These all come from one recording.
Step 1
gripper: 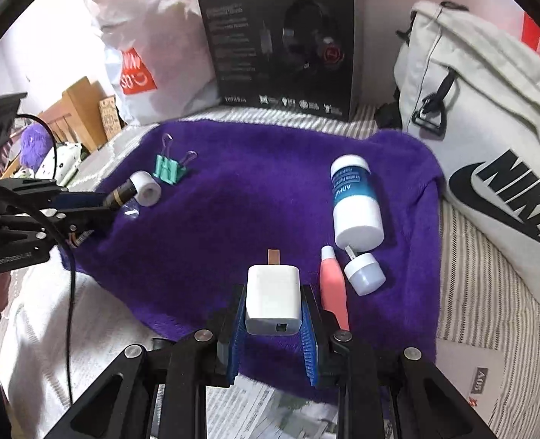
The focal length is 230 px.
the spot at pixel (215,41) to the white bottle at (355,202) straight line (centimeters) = 30.4
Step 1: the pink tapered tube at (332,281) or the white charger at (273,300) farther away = pink tapered tube
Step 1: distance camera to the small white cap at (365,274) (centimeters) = 13.6
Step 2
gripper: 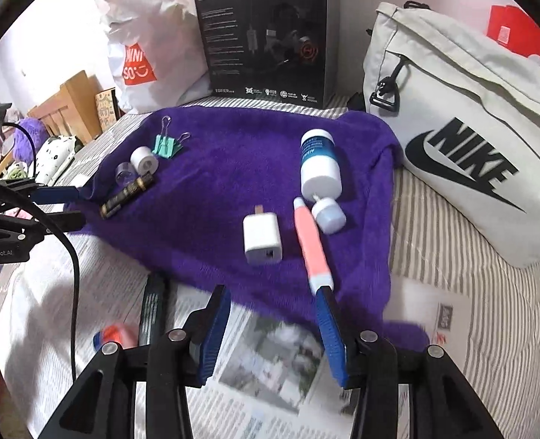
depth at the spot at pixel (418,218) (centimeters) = 20.0
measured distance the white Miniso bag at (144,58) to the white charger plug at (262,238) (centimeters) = 35.2
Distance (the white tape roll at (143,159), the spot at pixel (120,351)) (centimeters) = 23.9
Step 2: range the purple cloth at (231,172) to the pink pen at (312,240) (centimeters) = 12.3
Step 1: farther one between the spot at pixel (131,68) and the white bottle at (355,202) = spot at pixel (131,68)
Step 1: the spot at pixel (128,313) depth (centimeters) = 16.2
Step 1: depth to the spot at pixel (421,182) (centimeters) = 16.7
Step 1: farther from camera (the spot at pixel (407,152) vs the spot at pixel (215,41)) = spot at pixel (215,41)
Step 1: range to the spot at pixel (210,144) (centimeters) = 26.3
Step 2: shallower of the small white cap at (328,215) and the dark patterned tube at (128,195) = small white cap
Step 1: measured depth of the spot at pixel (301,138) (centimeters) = 22.1
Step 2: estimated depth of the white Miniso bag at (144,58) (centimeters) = 26.6
